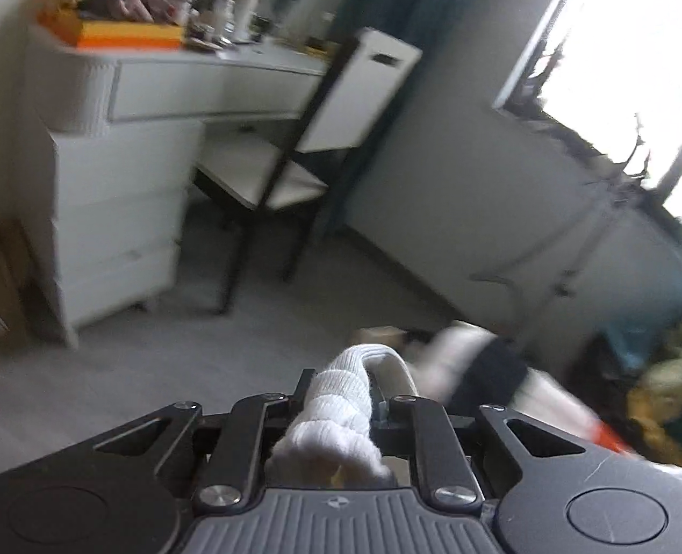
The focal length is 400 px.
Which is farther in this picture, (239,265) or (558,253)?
(558,253)

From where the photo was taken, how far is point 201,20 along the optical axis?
86.4cm

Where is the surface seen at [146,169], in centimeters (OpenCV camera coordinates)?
(-43.1, -24.0, 79.4)

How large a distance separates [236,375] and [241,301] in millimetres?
311

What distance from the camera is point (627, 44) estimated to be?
107.3 centimetres

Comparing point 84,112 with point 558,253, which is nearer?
point 84,112

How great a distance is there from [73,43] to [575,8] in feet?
5.48

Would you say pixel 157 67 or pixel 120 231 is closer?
pixel 157 67

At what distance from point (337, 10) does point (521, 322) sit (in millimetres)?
1495

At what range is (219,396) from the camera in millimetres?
1050

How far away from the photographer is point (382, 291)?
1.72m

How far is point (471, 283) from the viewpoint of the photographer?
1.59 meters

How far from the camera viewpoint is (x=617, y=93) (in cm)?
117.8

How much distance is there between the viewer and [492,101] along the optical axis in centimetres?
136.2

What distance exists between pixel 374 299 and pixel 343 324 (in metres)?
0.25

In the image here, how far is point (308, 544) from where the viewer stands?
1.94 inches

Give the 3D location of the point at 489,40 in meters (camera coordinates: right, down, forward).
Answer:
(0.576, -0.917, 1.278)
